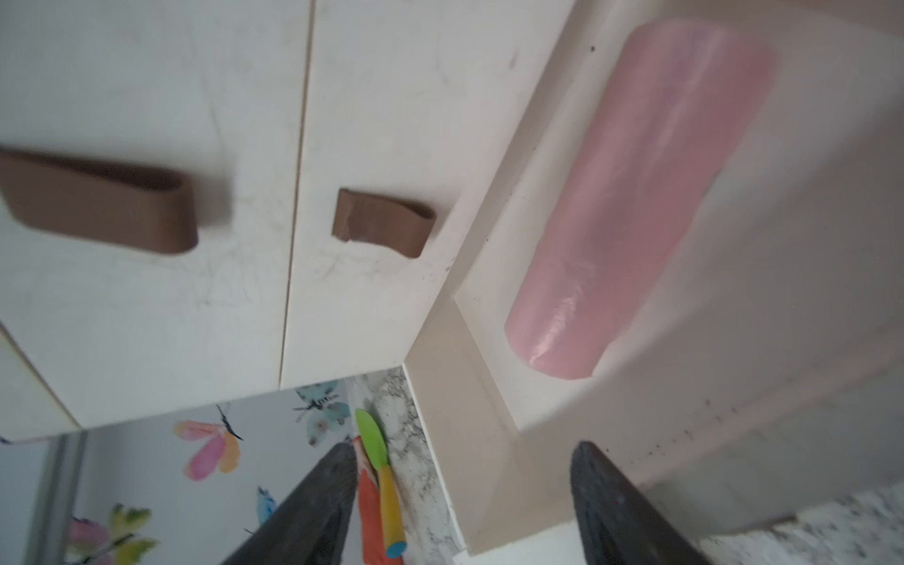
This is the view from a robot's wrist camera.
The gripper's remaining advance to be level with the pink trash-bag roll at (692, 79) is 2.0 in.
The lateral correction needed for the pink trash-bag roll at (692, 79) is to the right.
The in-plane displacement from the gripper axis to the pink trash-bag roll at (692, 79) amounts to 2.9 in right and 3.8 in up.
